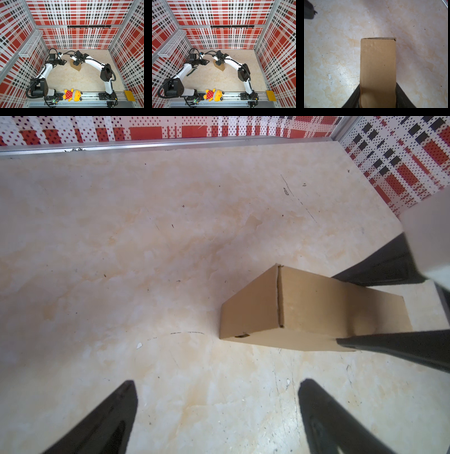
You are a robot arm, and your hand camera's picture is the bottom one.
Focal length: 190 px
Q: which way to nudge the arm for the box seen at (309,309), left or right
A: Right.
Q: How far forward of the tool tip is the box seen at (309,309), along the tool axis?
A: Approx. 66 mm.
